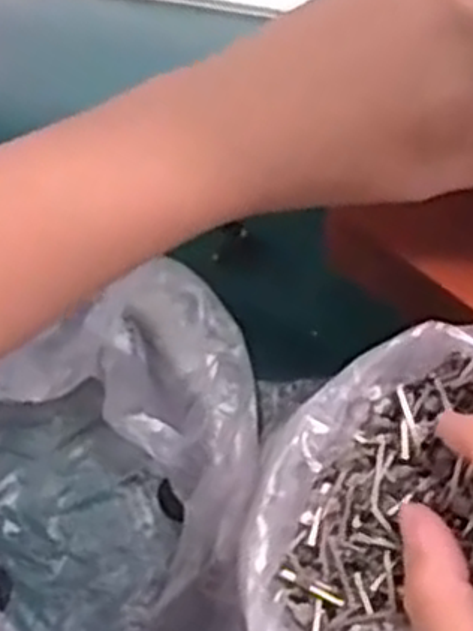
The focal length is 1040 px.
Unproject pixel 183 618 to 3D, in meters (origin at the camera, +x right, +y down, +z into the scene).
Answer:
(-0.017, 0.099, 0.346)

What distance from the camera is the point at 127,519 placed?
0.39 meters

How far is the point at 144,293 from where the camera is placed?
1.223 feet

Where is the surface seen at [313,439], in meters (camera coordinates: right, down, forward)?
(0.022, 0.034, 0.289)

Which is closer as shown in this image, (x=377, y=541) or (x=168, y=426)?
(x=377, y=541)

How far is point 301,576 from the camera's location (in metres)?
0.30

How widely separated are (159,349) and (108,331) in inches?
0.74

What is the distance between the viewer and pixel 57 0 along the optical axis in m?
0.50

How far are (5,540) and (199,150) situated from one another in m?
0.17

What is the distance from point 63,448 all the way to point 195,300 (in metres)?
0.08

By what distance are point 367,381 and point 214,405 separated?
79mm

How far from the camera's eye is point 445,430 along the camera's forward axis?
290 mm

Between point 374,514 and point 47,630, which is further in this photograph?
point 47,630

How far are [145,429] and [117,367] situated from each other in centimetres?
2.5

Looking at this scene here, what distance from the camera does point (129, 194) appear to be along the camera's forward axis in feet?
1.00

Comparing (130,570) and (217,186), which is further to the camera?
(130,570)

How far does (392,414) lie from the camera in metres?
0.31

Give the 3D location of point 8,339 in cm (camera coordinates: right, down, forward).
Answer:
(-6.6, 0.7, 31.0)

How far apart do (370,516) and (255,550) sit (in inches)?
1.47

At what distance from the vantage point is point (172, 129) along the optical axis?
11.88 inches

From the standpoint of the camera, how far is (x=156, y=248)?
311 mm
